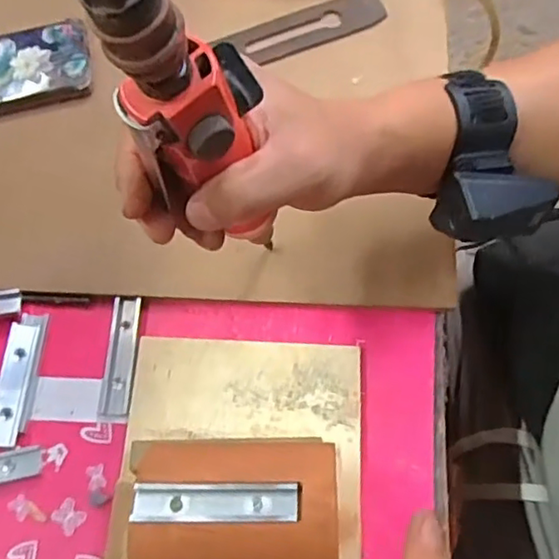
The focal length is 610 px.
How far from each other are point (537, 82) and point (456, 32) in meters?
1.027

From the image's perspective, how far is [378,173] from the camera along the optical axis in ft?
1.081

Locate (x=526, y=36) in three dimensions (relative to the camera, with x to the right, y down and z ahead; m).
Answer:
(0.521, -0.512, 1.277)

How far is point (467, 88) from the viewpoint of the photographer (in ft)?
1.073

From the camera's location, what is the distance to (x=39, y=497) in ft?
1.248

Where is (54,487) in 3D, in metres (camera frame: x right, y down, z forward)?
(-0.138, 0.128, 0.382)

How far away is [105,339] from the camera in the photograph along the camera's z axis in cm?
41.6

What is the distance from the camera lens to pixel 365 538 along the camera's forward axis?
0.359 metres

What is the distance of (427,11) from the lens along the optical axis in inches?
19.64

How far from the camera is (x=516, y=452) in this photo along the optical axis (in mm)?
459

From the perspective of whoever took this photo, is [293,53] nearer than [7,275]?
No

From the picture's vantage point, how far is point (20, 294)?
0.425 meters

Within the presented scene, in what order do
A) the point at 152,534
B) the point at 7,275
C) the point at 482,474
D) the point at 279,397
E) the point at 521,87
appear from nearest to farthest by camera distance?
the point at 152,534
the point at 521,87
the point at 279,397
the point at 7,275
the point at 482,474

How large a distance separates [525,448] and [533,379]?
2.05 inches

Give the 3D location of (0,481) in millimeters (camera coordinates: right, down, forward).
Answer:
(-170, 123, 382)

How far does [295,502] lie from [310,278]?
162mm

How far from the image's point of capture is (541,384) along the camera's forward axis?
0.460 m

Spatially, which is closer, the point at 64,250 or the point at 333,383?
the point at 333,383

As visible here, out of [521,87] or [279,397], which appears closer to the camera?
[521,87]

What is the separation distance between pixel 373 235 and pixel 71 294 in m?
0.210

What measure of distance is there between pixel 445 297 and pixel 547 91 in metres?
0.139

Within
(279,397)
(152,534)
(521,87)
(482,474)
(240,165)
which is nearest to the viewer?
(240,165)

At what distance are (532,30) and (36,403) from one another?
127.6cm
